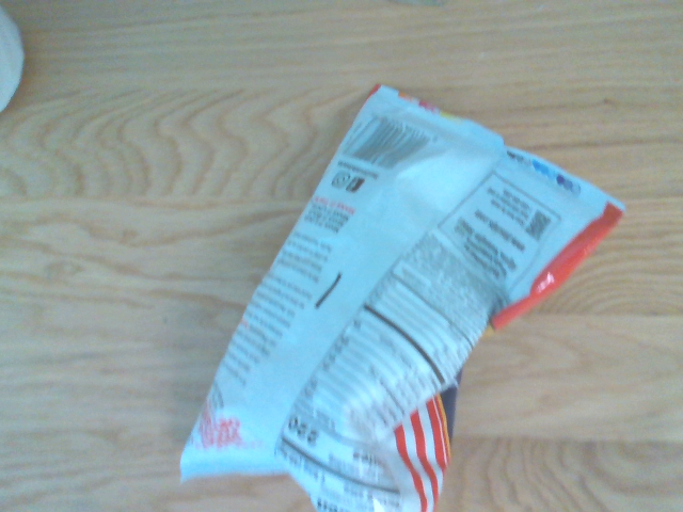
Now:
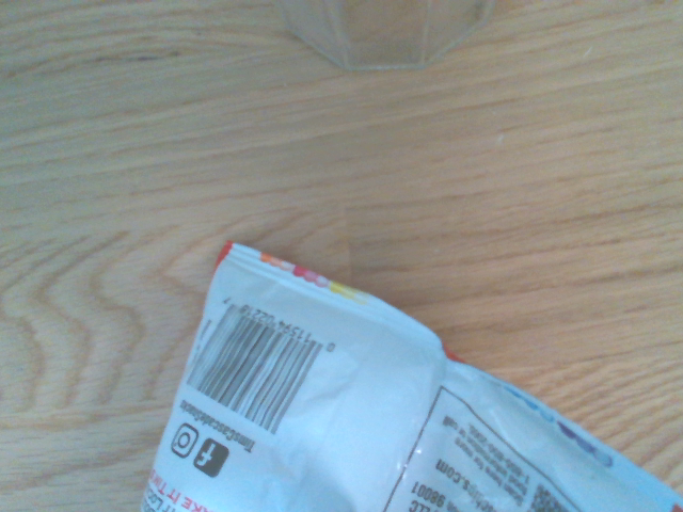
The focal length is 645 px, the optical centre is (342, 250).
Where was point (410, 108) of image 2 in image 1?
[429, 36]
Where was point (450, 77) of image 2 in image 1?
[456, 20]
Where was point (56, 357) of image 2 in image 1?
[188, 167]
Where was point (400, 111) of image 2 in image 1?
[423, 38]
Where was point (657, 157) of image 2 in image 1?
[578, 81]
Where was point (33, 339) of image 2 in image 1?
[175, 154]
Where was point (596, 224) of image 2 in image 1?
[535, 118]
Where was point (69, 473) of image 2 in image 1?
[189, 238]
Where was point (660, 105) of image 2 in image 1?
[583, 50]
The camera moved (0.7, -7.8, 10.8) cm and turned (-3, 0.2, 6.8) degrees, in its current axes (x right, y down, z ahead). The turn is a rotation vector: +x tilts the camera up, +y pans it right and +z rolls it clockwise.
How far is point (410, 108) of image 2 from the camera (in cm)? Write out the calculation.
In image 1: (429, 36)
Lens distortion: small
Corrected for the turn = (429, 36) rotated by (3, -0.2, -6.8) degrees = (400, -11)
Shift in y = -11 − 108 = -119 px
Pixels from centre = -11 − 250 = -261 px
Depth = (focal length × move down − pixels from centre × move ahead) / shift = (645 × (-7.8) − (-261) × 10.8) / (-119) = (-5031 − (-2818.8)) / (-119) = -2212.2 / (-119) = 18.6 cm
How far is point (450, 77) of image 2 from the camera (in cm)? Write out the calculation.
In image 1: (456, 20)
Lens distortion: small
Corrected for the turn = (456, 20) rotated by (3, -0.2, -6.8) degrees = (425, -31)
Shift in y = -31 − 77 = -108 px
Pixels from centre = -31 − 250 = -281 px
Depth = (focal length × move down − pixels from centre × move ahead) / shift = (645 × (-7.8) − (-281) × 10.8) / (-108) = (-5031 − (-3034.8)) / (-108) = -1996.2 / (-108) = 18.5 cm
